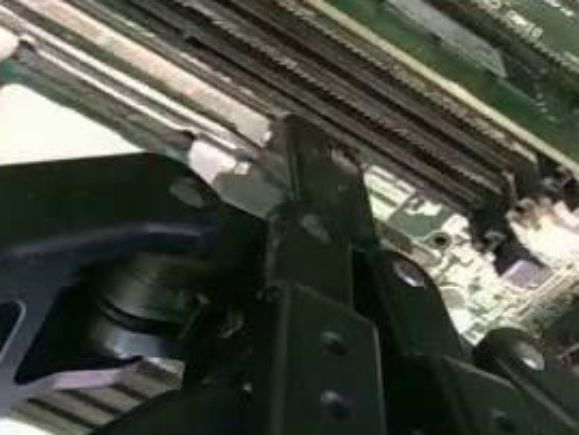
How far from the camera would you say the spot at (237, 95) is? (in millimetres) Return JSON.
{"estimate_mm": 174}
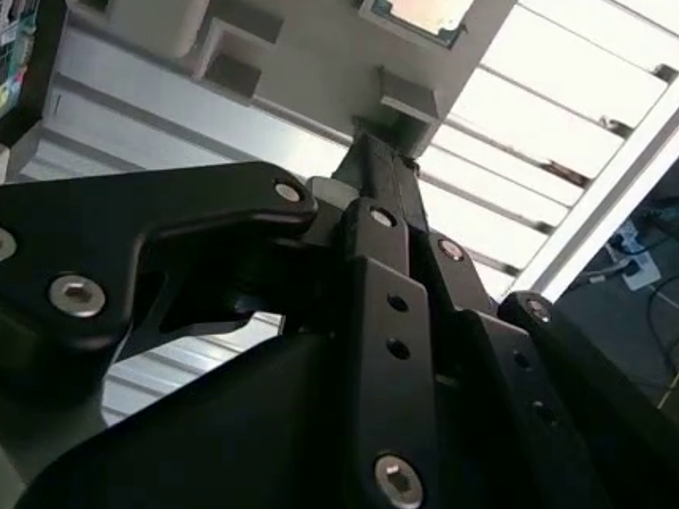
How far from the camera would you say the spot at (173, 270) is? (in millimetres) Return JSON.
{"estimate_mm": 95}
